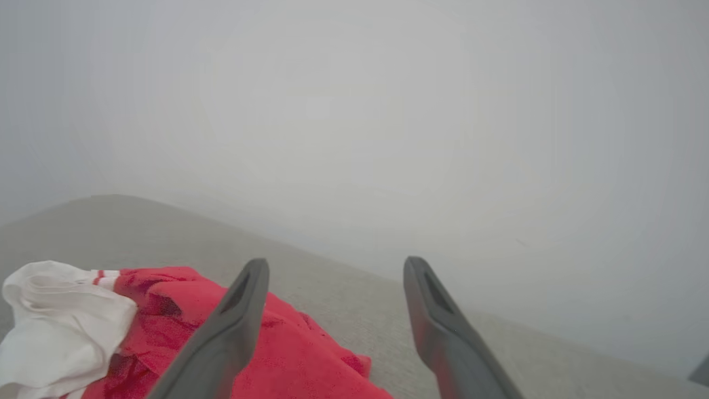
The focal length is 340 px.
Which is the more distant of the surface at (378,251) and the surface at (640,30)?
the surface at (378,251)
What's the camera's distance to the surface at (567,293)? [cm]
45.2 cm
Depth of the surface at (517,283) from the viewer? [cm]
47.3 cm
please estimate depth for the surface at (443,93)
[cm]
42.4 cm
